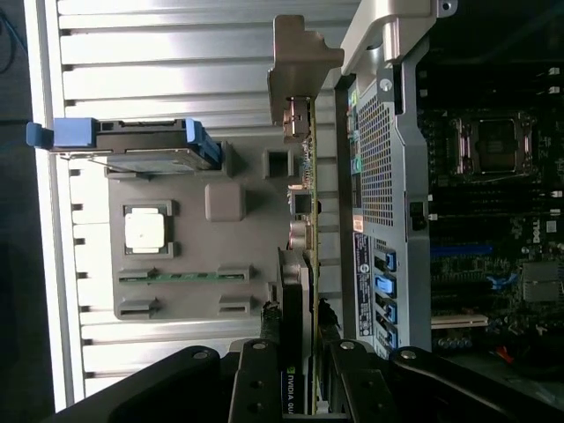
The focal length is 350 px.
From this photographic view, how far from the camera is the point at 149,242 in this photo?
0.382 meters

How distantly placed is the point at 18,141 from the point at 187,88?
130.5 centimetres

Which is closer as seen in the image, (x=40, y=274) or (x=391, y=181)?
(x=391, y=181)

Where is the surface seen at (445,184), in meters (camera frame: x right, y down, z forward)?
(0.186, -0.035, 0.391)

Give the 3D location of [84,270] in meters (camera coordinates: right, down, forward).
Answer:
(-0.232, 0.064, 0.404)

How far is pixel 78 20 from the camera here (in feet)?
1.298

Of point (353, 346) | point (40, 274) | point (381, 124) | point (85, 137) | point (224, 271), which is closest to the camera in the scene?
point (353, 346)

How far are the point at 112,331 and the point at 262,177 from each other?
255mm

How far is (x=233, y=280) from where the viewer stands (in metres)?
0.376

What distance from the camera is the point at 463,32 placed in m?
0.303

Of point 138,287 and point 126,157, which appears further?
point 138,287

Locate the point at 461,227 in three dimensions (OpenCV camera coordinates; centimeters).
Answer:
(20.6, 1.4, 39.5)

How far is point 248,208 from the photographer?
402mm

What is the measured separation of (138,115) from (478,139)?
39.0 centimetres

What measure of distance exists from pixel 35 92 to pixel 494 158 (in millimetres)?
532

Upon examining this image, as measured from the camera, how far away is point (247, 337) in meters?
0.410

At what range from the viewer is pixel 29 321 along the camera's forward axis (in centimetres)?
134.6

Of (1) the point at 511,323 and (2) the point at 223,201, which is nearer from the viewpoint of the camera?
(2) the point at 223,201

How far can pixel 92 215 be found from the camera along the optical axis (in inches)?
15.85

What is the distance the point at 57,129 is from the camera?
240mm

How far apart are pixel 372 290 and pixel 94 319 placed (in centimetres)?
32.7

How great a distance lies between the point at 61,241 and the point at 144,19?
10.90 inches

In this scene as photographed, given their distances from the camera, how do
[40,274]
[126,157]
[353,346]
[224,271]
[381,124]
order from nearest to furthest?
[353,346] < [126,157] < [381,124] < [224,271] < [40,274]
